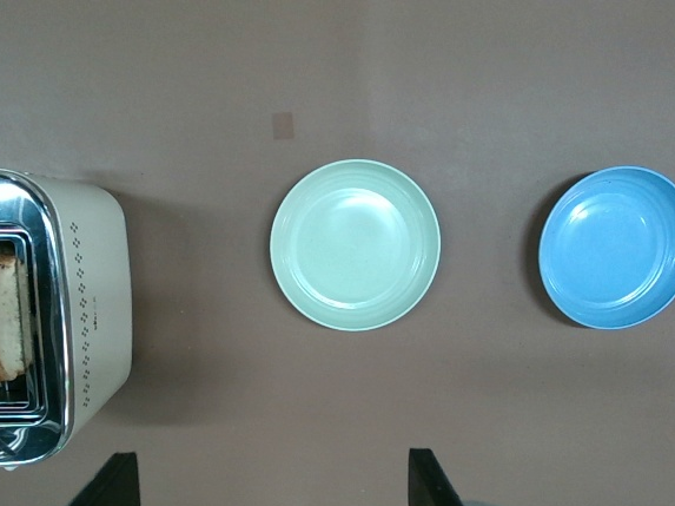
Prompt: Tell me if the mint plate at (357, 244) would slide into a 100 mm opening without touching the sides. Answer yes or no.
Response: no

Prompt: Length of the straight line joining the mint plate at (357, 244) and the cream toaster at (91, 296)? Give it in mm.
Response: Around 296 mm, point to point.

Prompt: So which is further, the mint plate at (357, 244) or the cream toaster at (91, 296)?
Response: My answer is the mint plate.

